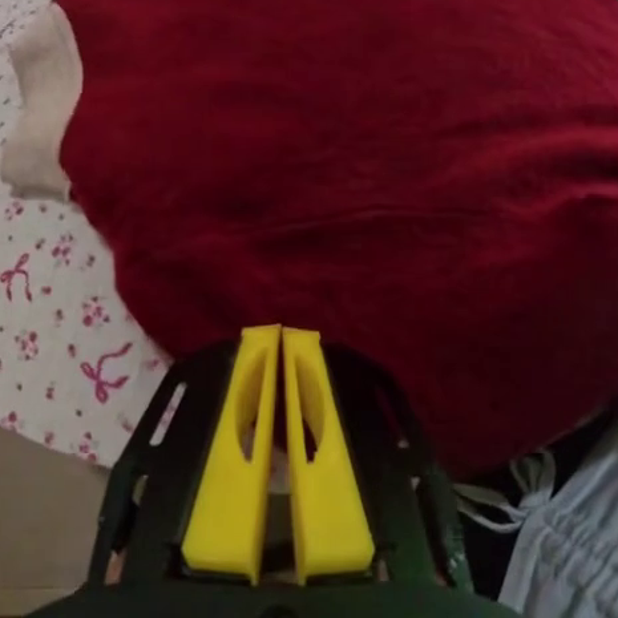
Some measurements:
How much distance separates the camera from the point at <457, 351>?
7.7 inches.
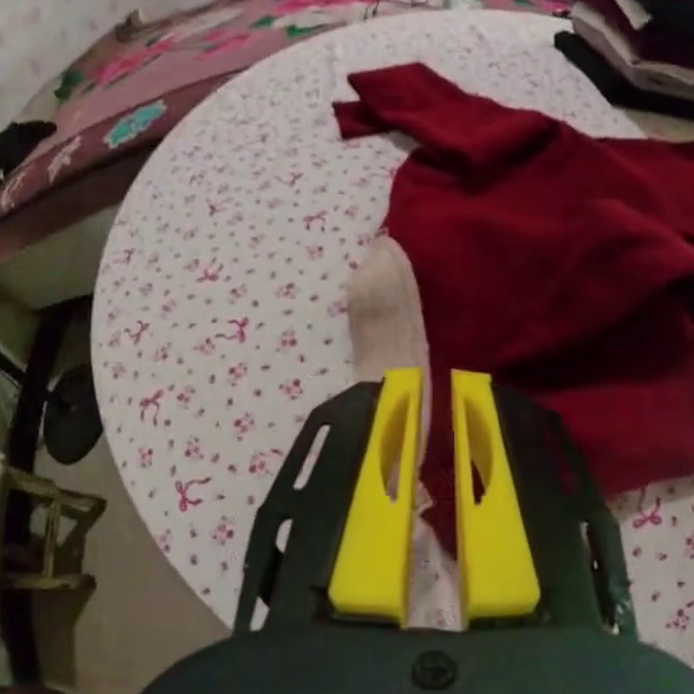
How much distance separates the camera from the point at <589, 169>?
13.8 inches.
